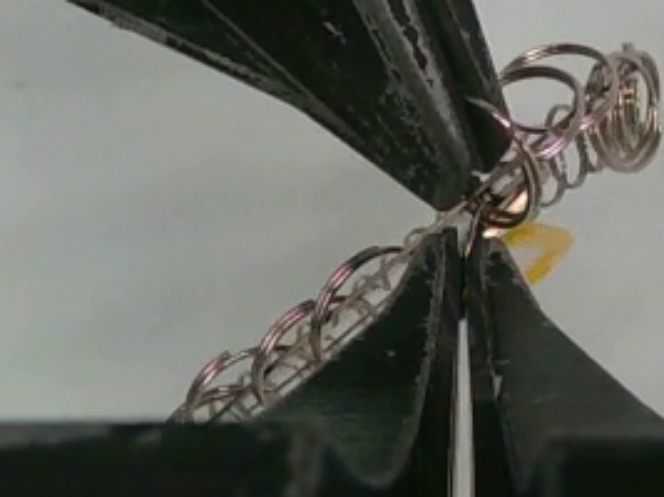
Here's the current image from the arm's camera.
**Depth reading at pixel (267,162)? Answer in millimeters.**
432 millimeters

**which is nearer, pixel (521,6) or pixel (215,1)**
pixel (215,1)

**what's the gap in depth from pixel (453,123) to pixel (627,326)
Answer in millimeters.**
296 millimeters

**From this vantage point, how far off is pixel (438,58)? Answer in millimeters.**
141 millimeters

**Camera-to-pixel (41,252) range? Answer in millimeters.**
396 millimeters

**Give the 3D distance separating pixel (215,1) and pixel (267,162). Answer in millimeters.**
276 millimeters

